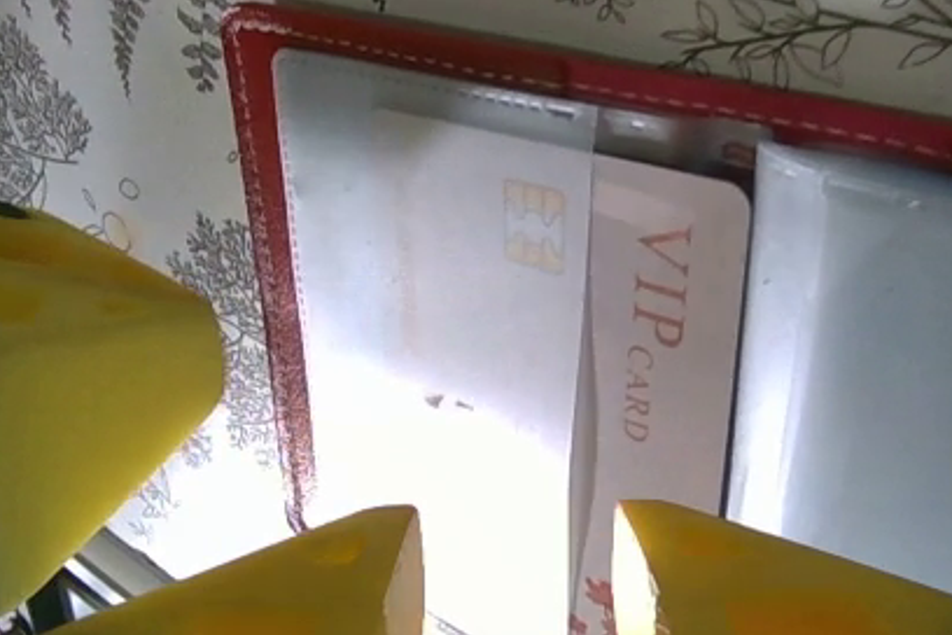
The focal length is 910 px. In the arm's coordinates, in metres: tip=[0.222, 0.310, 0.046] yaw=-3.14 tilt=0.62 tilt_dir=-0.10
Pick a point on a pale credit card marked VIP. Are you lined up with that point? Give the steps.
Pale credit card marked VIP: pixel (652, 316)
Spot straight below the gripper: (647, 412)
Error right in the image: about 0.000 m
Error up in the image: about 0.014 m
Image right, in the arm's axes = (cos(yaw), sin(yaw)) = (cos(-3.14), sin(-3.14)) = (-1.000, -0.002)
Image up, in the arm's axes = (-sin(yaw), cos(yaw)) = (0.002, -1.000)
Move = error right * image right + error up * image up = 0.000 * (-1.000, -0.002) + 0.014 * (0.002, -1.000) = (0.000, -0.014) m
Goal = tip + move = (0.222, 0.310) + (0.000, -0.014) = (0.222, 0.296) m
Length of the move = sqrt(0.000^2 + (-0.014)^2) = 0.014 m
Lined up (within 0.02 m)? 0.014 < 0.02, so yes
